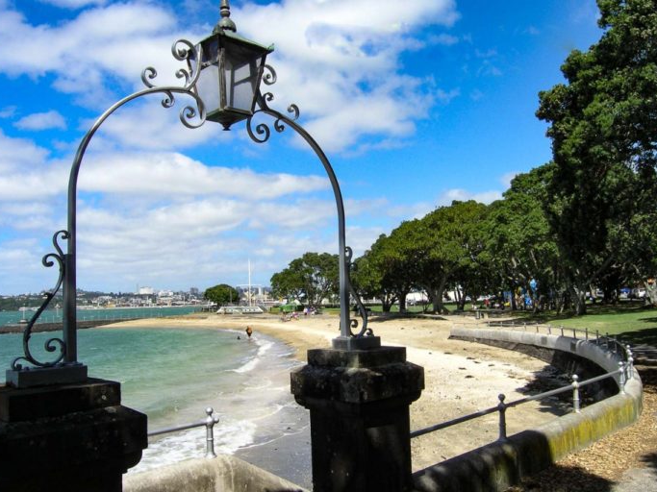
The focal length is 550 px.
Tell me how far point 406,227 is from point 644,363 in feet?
133

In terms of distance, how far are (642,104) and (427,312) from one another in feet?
175

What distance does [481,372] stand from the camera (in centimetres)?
2336

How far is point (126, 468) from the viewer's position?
2.53 metres

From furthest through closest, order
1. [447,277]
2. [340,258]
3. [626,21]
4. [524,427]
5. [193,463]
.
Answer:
1. [447,277]
2. [524,427]
3. [626,21]
4. [193,463]
5. [340,258]

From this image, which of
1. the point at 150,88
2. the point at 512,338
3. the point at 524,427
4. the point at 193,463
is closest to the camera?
the point at 150,88

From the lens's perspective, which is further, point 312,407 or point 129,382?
point 129,382

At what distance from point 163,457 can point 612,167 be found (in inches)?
536

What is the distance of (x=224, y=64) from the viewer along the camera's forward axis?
3513 mm

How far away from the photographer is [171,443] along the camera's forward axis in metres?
16.3

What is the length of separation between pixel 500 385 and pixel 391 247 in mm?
34318

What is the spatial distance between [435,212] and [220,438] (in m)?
42.3

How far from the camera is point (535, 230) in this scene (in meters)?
37.9

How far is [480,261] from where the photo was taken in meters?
50.5

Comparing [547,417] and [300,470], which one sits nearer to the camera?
[300,470]

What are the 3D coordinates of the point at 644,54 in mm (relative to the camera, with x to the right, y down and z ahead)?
(6867, -4162, 11827)

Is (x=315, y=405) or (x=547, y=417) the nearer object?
(x=315, y=405)

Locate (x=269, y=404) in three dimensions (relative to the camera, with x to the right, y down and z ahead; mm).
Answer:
(-2226, 6027, 21086)

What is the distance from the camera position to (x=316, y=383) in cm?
344

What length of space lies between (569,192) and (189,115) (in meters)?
13.7

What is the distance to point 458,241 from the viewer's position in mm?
51586

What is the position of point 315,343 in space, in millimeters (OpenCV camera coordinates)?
(-1098, 8090, 45785)

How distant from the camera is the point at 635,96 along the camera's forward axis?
1149 centimetres
